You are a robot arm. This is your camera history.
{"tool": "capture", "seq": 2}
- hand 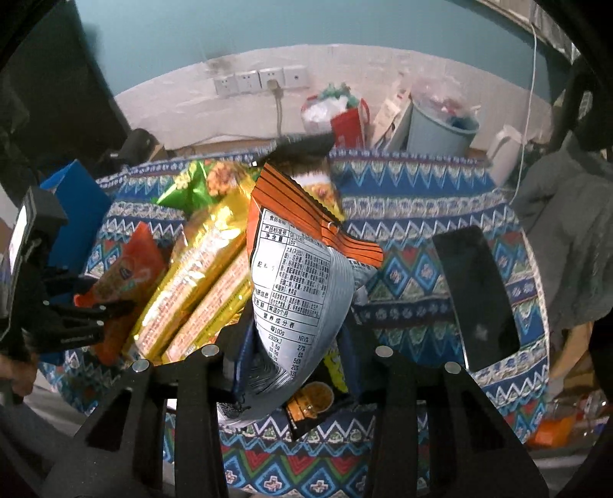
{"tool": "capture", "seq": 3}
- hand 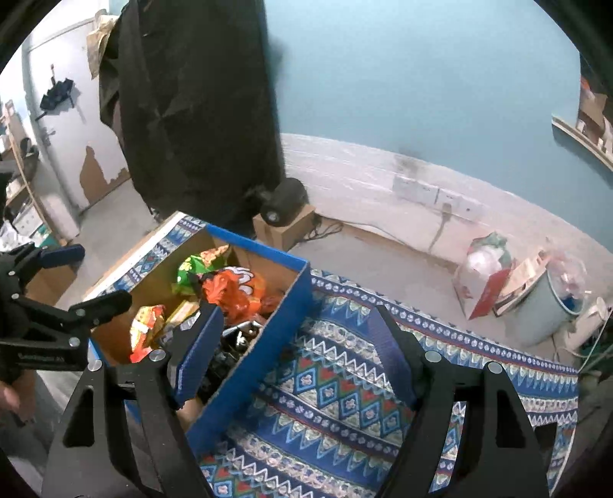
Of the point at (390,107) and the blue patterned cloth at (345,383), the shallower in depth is the blue patterned cloth at (345,383).
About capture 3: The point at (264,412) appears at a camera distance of 26.3 cm.
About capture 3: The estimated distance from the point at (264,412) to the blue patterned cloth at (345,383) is 12.0 cm.
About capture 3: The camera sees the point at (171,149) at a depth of 59.4 cm.
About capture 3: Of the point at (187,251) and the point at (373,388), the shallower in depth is the point at (373,388).
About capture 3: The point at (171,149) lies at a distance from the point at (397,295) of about 91.4 cm.
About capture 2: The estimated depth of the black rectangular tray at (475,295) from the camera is 19.4 cm.
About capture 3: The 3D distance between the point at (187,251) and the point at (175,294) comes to 8.4 cm.
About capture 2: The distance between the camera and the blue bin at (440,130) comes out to 52.4 cm.
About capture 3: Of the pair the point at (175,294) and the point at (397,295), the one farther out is the point at (397,295).
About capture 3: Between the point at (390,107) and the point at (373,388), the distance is 77.1 cm.
